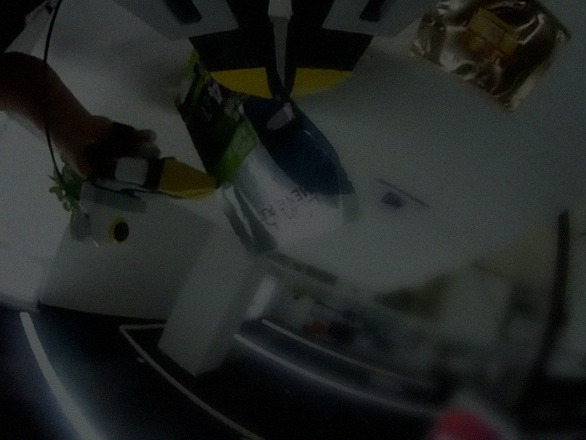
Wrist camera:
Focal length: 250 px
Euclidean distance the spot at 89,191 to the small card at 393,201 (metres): 0.32
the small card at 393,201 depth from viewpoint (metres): 0.23
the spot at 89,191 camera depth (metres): 0.20
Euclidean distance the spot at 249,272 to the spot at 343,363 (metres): 3.51
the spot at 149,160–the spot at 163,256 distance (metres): 3.77
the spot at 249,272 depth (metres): 3.03
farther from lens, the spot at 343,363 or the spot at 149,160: spot at 343,363
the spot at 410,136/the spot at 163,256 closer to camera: spot at 410,136
